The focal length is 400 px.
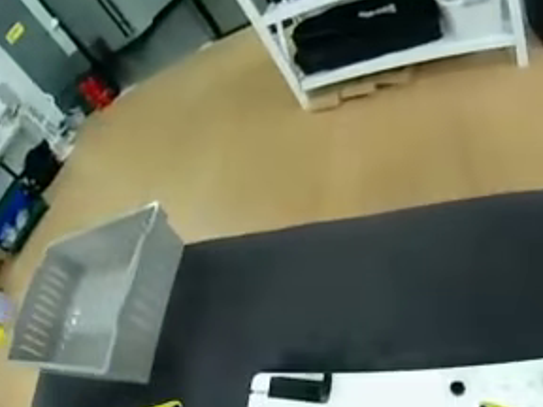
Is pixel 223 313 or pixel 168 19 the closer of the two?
pixel 223 313

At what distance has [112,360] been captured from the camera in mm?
405

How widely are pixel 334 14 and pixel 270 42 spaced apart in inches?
15.54

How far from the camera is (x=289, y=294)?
424 mm

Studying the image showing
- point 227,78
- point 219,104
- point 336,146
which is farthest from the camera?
point 227,78

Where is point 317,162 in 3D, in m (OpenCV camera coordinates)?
(0.201, -0.182, 1.769)

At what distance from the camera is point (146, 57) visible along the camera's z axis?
4.062 m

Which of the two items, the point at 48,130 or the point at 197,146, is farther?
the point at 48,130

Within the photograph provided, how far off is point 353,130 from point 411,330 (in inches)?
61.18

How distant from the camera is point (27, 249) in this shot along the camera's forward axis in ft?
10.368

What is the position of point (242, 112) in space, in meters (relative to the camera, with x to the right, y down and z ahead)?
(-0.191, -0.568, 2.439)

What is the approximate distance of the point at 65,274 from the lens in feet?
2.270

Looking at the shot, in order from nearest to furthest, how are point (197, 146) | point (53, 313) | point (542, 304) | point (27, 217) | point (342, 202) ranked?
point (542, 304) → point (53, 313) → point (342, 202) → point (197, 146) → point (27, 217)

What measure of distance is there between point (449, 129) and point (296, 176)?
69.0cm

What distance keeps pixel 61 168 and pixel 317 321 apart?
439.0cm

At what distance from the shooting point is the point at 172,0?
11.701 ft

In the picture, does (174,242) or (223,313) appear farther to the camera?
(174,242)

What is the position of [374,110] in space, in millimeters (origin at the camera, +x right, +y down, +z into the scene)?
(468, -452, 1818)

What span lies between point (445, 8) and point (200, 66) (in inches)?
94.15

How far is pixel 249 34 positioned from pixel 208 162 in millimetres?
1726

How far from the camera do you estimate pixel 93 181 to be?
310.0 centimetres

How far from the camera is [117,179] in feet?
9.212

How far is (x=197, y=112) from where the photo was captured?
2797 mm
